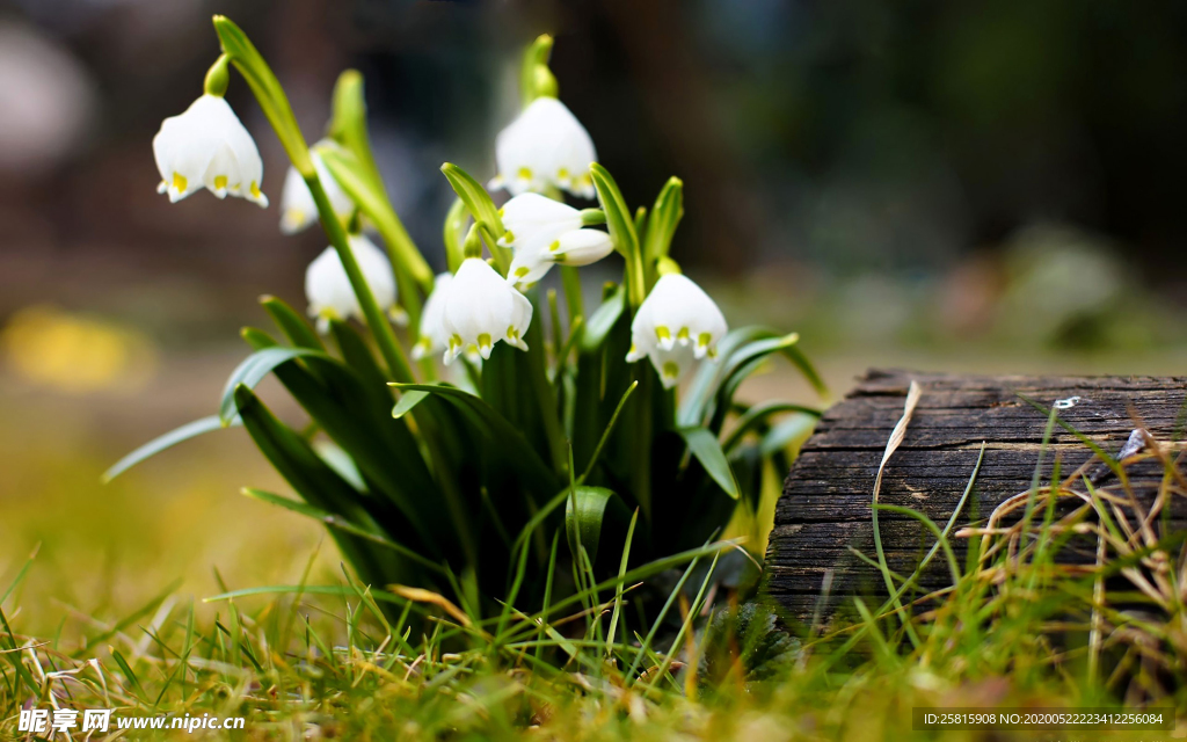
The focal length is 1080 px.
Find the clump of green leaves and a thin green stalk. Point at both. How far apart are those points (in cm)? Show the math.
Clump of green leaves: at (505, 408), depth ~ 25.6 cm
Thin green stalk: at (359, 285), depth ~ 25.4 cm
Difference across the image ~ 4.5 cm
Depth difference = 25.6 - 25.4 = 0.2 cm
Straight-line distance = sqrt(difference across the image**2 + depth difference**2) = sqrt(4.5**2 + 0.2**2) = 4.5 cm
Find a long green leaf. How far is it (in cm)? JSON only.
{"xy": [315, 485], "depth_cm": 26.8}
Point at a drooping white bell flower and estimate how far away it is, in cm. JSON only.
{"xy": [208, 153], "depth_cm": 22.9}
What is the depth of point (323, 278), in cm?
27.6
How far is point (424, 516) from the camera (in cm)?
26.5
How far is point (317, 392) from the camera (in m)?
0.258
